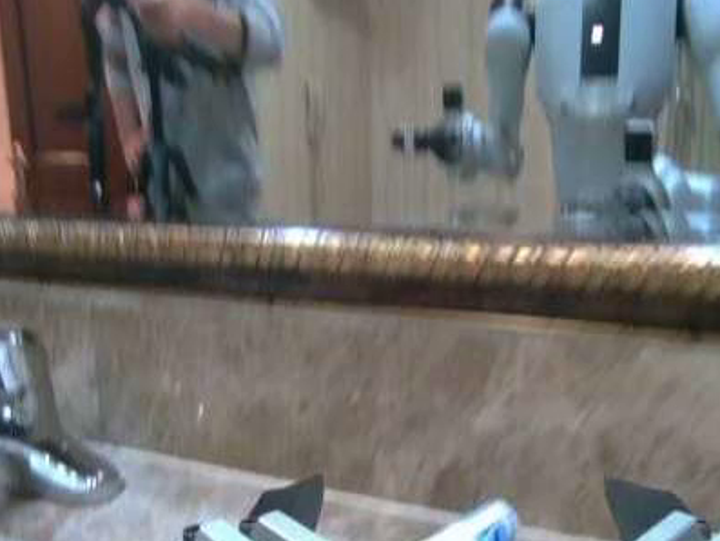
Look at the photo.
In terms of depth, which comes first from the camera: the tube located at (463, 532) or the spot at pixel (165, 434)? The tube located at (463, 532).
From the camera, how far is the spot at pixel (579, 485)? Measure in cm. About 43.4 cm.
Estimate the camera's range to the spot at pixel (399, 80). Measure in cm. About 304.4 cm.
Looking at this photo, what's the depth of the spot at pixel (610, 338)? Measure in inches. About 16.3 in.
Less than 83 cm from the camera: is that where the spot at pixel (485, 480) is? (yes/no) Yes.
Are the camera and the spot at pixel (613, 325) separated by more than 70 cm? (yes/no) No.
